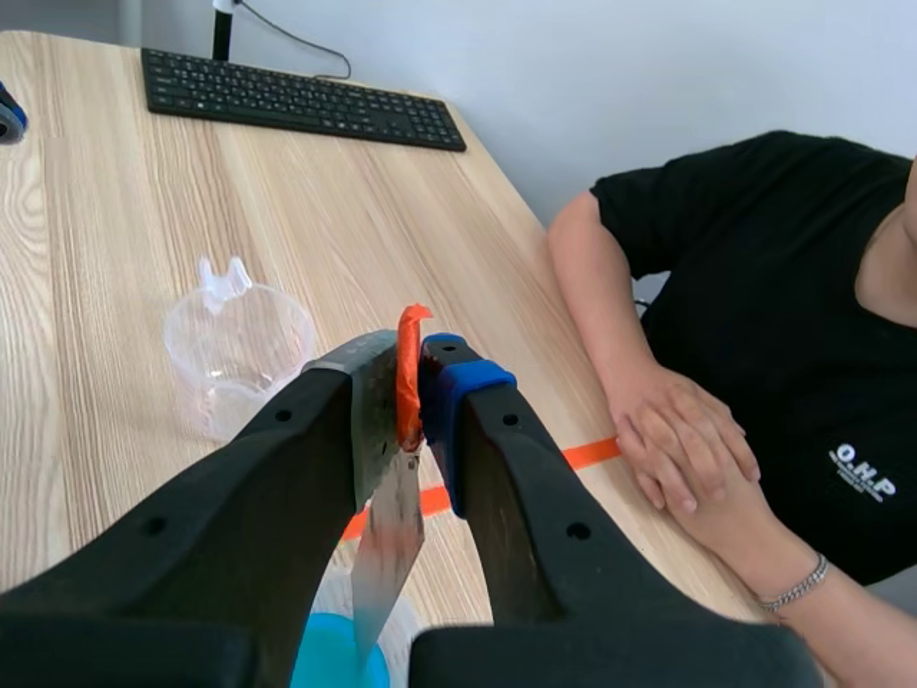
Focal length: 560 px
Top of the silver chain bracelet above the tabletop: 2.2 inches.
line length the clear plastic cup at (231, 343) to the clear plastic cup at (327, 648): 9.1 inches.
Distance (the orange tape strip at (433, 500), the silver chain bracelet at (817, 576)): 13.0 inches.
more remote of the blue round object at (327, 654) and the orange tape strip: The orange tape strip.
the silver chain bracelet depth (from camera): 18.3 inches.
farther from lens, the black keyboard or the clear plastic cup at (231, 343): The black keyboard.
